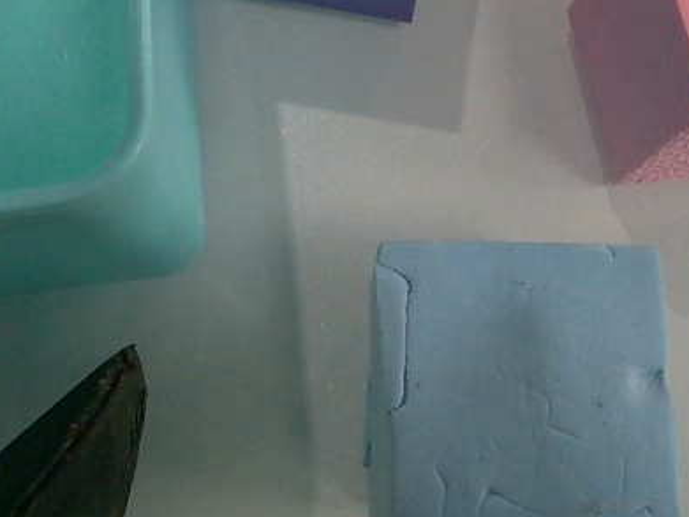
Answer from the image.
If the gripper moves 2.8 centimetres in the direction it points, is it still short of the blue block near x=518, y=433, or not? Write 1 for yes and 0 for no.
0

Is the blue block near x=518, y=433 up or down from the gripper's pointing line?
Down.

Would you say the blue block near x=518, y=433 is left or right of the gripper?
Right.

